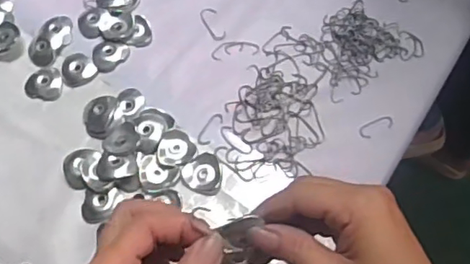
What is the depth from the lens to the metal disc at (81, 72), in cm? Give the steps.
Edges: (61, 71), (97, 71)
True size parallel to the image plane ≈ 3.7 cm
Apparent size = 97 − 61 = 36 px
Focal length ≈ 550 px
Distance = focal length × true size ÷ apparent size = 550 × 3.7 ÷ 36 = 56.5 cm
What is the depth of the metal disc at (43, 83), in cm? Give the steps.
Edges: (24, 86), (62, 86)
True size parallel to the image plane ≈ 3.8 cm
Apparent size = 62 − 24 = 38 px
Distance = focal length × true size ÷ apparent size = 550 × 3.8 ÷ 38 = 55.0 cm
